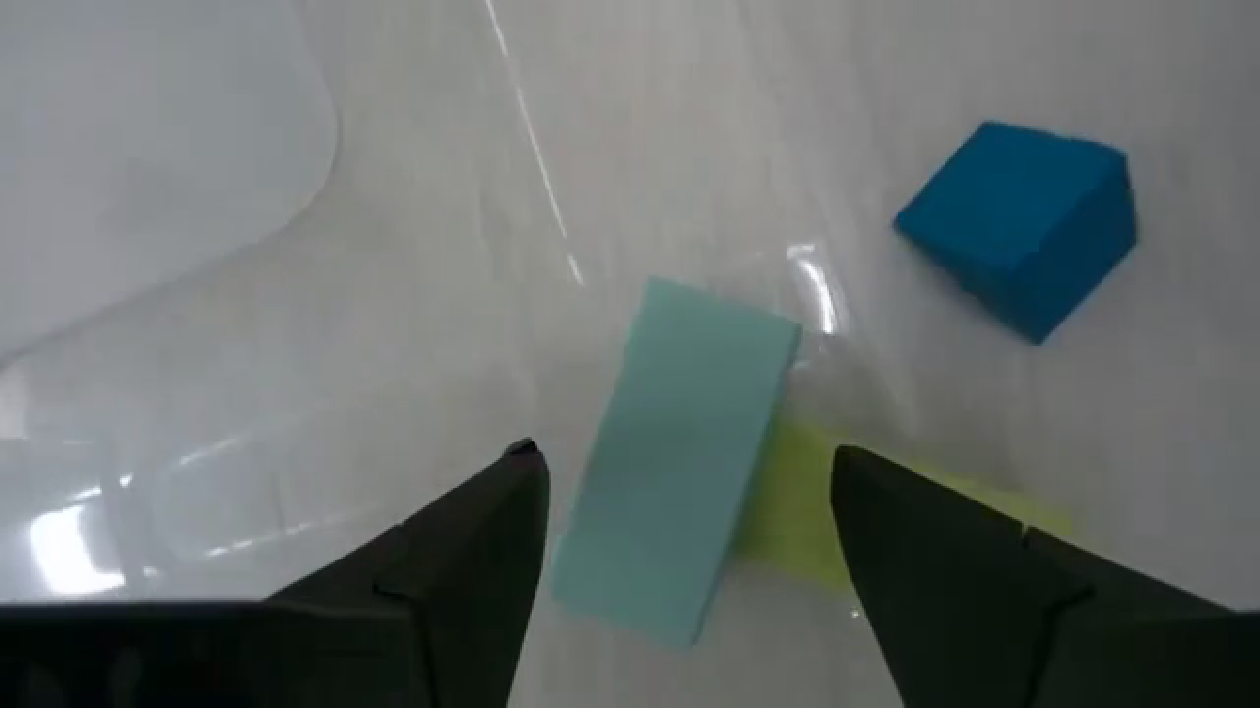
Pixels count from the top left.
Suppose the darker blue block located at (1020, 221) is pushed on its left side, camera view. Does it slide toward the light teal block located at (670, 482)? no
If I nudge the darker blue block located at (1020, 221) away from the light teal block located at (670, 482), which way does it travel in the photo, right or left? right
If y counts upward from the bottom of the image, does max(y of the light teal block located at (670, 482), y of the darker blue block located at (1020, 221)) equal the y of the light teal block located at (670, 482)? no
